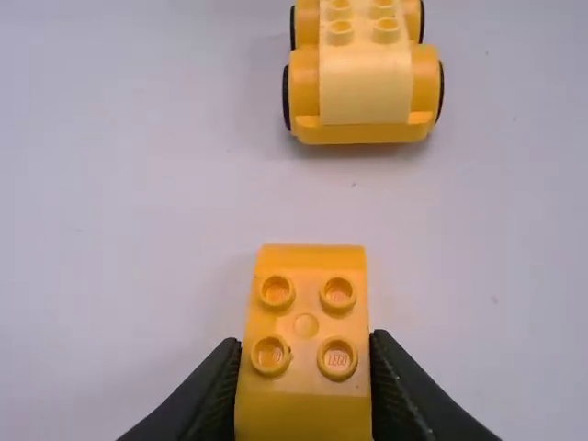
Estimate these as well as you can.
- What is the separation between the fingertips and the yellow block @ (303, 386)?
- 1.4 cm
